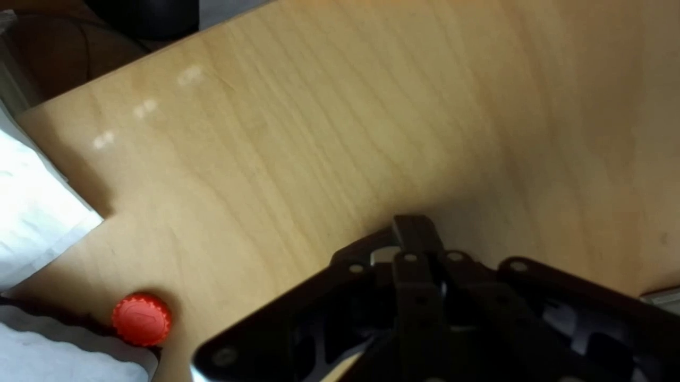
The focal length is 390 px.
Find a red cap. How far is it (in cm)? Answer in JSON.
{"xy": [142, 319], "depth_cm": 21.6}
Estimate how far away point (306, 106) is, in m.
0.182
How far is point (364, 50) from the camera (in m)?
0.173
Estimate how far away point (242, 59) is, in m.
0.176
